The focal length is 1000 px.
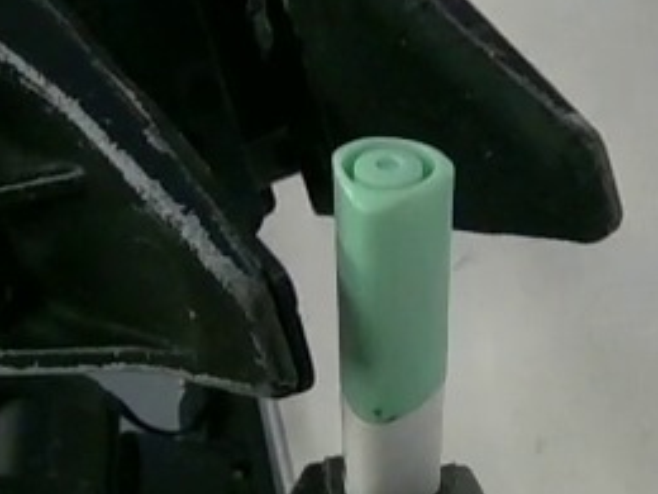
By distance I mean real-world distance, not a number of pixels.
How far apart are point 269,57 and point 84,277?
0.055 metres

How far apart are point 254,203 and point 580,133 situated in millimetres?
77

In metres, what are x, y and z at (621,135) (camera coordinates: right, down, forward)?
(0.103, -0.039, 0.347)

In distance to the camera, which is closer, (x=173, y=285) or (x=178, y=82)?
(x=173, y=285)

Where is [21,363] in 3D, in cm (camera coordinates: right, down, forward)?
(-4.4, 1.7, 14.6)

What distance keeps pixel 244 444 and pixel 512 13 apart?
0.821ft

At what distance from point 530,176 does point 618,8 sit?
0.270 metres

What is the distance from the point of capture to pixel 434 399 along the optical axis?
11.7 cm

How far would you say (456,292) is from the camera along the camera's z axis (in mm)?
407

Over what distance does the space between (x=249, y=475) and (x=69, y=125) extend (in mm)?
402

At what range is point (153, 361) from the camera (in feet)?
0.414

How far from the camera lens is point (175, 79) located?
0.170 meters

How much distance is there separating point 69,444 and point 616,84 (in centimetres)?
26.9

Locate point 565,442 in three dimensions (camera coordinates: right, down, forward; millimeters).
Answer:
(80, 66, 329)

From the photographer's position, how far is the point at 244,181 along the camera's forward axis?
176 millimetres

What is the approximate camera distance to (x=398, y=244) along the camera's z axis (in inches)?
4.01

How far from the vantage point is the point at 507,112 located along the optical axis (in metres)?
0.120

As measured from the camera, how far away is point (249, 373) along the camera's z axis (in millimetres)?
107

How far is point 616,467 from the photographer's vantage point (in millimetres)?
307
